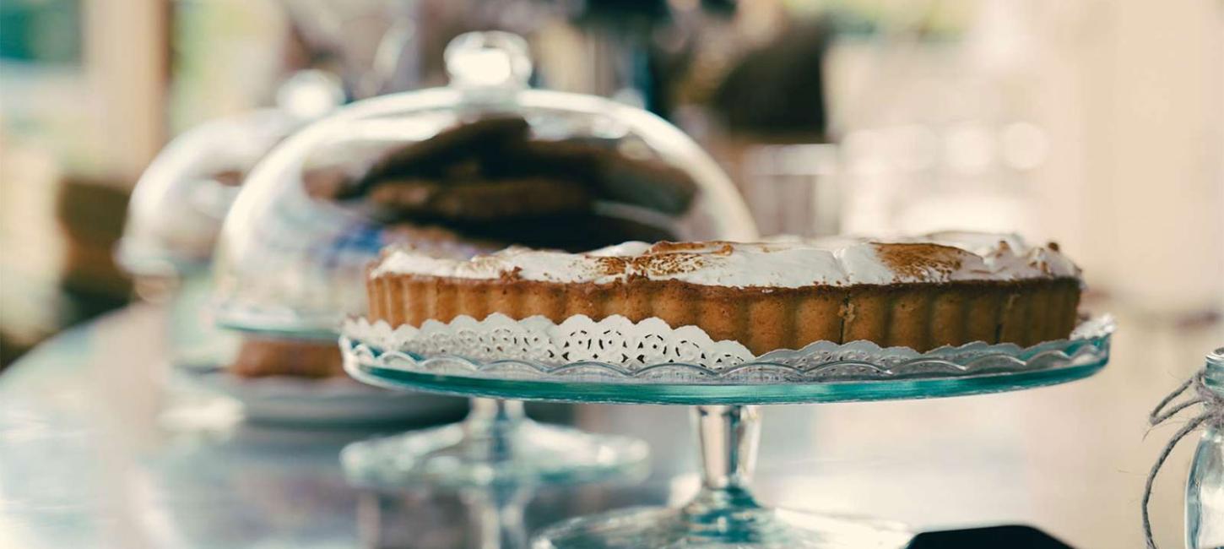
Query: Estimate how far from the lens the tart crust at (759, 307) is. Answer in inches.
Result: Estimated at 32.4 inches.
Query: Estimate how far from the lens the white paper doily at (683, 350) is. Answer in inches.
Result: Estimated at 32.4 inches.
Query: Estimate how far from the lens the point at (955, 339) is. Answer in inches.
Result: Estimated at 33.0 inches.
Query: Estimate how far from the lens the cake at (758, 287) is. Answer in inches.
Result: Estimated at 32.6 inches.
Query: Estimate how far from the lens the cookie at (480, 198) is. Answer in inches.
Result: Estimated at 42.9 inches.
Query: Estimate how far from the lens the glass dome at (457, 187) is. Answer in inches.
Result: Estimated at 43.5 inches.
